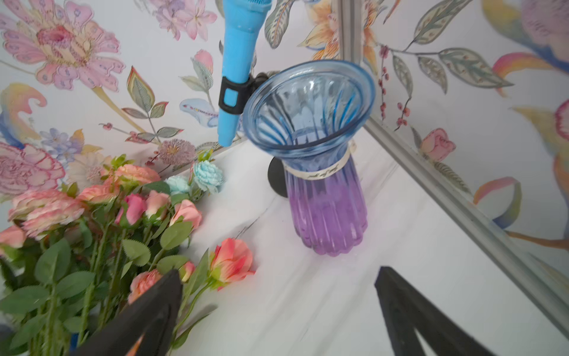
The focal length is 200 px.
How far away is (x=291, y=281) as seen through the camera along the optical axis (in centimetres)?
28.7

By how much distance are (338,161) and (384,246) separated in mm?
179

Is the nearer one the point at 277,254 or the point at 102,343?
the point at 102,343

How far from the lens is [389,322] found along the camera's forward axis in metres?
0.09

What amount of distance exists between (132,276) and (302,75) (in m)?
0.37

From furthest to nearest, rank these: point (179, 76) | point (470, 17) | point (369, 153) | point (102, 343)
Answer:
point (179, 76), point (369, 153), point (470, 17), point (102, 343)

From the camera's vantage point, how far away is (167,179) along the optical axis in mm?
397

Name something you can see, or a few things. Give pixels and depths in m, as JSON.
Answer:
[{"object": "blue-purple vase", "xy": [320, 172], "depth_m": 0.167}]

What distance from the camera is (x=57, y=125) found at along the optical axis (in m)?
0.39

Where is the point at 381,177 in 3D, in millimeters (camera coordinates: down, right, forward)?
(11, 174, 335)

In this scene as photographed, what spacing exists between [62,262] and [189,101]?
325mm

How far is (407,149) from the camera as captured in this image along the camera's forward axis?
1.320ft

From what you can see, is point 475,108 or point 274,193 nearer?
point 475,108

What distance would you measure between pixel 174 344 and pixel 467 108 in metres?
0.49

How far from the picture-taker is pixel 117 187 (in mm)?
374

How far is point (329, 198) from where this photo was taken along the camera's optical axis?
0.638ft

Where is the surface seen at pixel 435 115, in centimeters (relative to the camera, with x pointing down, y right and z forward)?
(-8.2, 25.0, 31.4)

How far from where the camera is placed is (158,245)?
34.9cm
